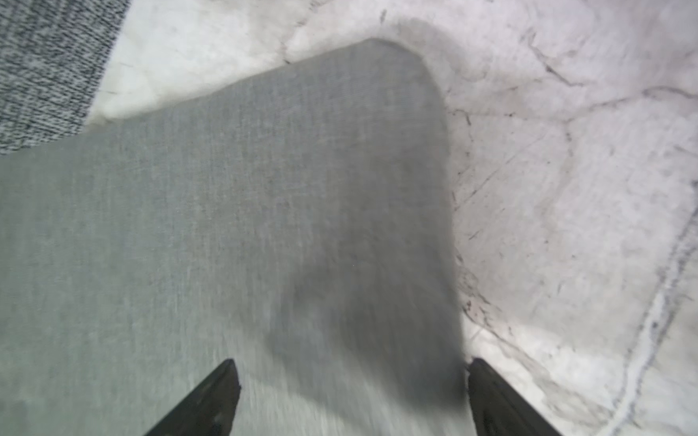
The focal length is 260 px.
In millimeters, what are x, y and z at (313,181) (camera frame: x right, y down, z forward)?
(-16, -15, 118)

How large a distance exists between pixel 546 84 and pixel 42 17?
29.0 cm

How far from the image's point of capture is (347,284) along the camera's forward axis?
112 mm

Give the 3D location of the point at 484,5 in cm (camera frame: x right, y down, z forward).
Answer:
(5.6, -8.2, 11.1)

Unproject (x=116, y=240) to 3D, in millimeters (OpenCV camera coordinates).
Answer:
(-132, 12, 147)

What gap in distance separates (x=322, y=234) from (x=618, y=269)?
0.112 meters

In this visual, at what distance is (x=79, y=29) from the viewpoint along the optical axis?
0.170 metres

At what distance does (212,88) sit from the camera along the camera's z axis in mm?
142

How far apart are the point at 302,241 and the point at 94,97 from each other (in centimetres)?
17.5

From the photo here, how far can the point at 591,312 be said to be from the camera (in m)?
0.101

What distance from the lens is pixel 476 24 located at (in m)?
0.111

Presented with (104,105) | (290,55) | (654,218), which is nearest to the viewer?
(654,218)

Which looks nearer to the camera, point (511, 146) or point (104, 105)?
point (511, 146)

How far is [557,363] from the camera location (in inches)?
4.06

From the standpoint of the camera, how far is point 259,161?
12.5 centimetres

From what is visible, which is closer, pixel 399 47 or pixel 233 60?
pixel 399 47

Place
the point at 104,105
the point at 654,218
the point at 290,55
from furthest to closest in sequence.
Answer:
1. the point at 104,105
2. the point at 290,55
3. the point at 654,218

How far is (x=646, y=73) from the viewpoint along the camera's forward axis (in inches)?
3.85

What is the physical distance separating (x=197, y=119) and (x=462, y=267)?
0.147 meters

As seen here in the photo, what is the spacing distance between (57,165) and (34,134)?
0.106 ft

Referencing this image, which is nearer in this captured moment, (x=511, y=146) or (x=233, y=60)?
(x=511, y=146)

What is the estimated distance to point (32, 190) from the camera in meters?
0.171

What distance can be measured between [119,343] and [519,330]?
199 millimetres
